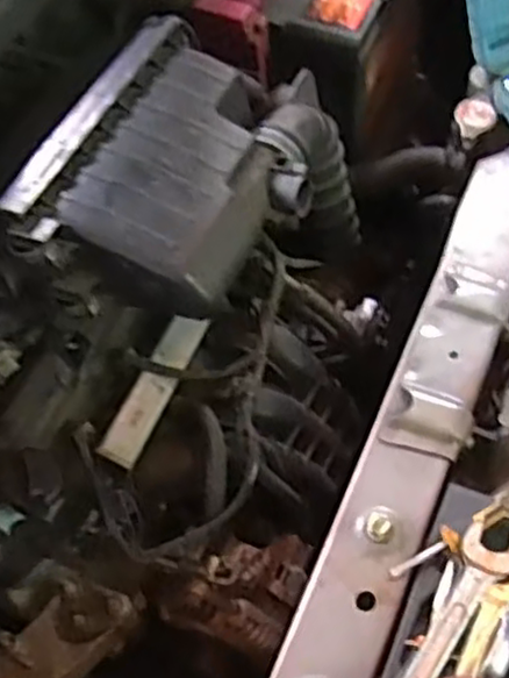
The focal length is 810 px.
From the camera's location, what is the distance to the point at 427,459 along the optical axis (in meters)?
0.640

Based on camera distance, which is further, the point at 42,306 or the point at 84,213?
the point at 42,306

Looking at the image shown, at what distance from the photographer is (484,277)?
2.402 feet

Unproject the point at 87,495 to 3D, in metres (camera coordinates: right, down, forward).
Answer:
(-0.143, 0.137, 0.718)

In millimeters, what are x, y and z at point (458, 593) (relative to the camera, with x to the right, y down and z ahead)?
(147, 184, 561)

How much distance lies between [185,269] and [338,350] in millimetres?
241

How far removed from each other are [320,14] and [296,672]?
0.644 meters

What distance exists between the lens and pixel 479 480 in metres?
0.693

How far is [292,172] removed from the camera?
73.3 centimetres

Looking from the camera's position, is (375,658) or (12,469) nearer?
(375,658)

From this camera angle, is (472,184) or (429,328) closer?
(429,328)

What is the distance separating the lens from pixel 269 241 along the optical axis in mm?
782

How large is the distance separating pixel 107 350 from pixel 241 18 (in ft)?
1.125

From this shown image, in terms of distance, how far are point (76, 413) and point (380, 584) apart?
0.322 meters

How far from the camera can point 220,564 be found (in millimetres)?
707

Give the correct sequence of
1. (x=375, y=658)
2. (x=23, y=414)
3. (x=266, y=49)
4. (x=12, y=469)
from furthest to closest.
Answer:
(x=266, y=49) → (x=23, y=414) → (x=12, y=469) → (x=375, y=658)

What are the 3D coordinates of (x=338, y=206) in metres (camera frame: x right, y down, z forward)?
(0.091, -0.139, 0.878)

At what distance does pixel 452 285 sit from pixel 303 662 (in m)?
0.357

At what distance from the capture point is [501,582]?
0.568 m

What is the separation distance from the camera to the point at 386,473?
2.091 feet

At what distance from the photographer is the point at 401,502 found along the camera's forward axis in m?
0.624

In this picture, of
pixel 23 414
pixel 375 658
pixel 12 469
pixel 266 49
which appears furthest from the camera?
pixel 266 49

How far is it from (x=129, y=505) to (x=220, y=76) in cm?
39.1
